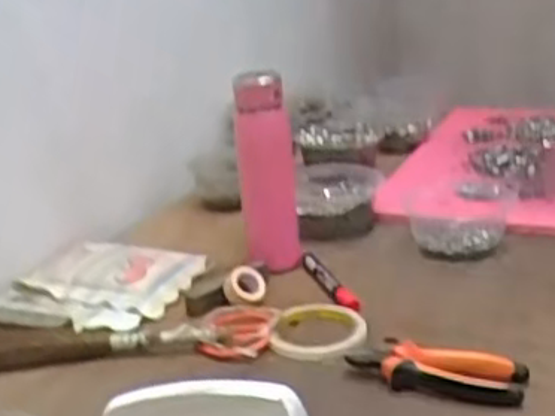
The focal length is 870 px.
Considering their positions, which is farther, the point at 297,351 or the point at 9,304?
the point at 9,304

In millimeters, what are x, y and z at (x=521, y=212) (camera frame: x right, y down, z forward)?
(311, 6, 1105)

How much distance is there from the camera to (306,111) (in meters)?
1.480

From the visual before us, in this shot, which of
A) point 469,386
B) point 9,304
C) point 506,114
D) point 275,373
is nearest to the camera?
point 469,386

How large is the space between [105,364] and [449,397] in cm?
31.3

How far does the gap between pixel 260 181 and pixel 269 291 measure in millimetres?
147

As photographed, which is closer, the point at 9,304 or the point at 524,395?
the point at 524,395

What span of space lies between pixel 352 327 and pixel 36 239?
0.595m

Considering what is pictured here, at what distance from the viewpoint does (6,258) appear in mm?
1266

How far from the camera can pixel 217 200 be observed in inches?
47.93

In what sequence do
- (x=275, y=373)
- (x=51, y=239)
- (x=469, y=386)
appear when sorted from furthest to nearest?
(x=51, y=239)
(x=275, y=373)
(x=469, y=386)

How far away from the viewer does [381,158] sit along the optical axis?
1414 mm

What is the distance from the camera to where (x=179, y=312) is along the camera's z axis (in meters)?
0.915

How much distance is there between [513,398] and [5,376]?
0.447 meters

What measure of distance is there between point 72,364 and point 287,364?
0.200 m

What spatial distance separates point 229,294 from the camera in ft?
3.019

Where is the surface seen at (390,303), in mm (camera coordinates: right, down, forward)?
(110, 93, 847)

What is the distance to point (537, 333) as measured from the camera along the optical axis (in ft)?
2.611

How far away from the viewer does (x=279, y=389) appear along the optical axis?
579mm

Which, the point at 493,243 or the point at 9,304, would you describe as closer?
the point at 9,304

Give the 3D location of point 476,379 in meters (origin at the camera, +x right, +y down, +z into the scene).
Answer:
(0.165, 0.142, 0.719)

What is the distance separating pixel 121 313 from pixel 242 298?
0.125 meters

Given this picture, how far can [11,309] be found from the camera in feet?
2.923
